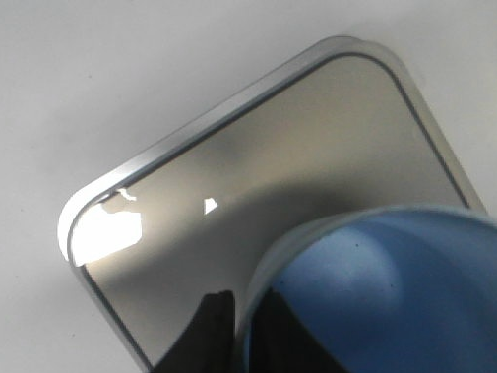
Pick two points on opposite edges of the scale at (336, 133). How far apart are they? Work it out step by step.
Real span ≈ 13.8 cm
Edge pixels: (95, 298), (428, 110)
Apparent span = √((428 − 95)² + (298 − 110)²) = 382 px
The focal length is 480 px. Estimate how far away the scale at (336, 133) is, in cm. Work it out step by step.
Depth = focal length × real span / apparent span = 480 × 13.8 / 382 = 17.3 cm
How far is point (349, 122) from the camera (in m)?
0.173
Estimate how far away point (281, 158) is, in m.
0.170
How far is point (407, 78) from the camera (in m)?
0.177
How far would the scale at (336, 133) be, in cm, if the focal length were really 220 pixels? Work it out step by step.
Depth = focal length × real span / apparent span = 220 × 13.8 / 382 = 7.9 cm
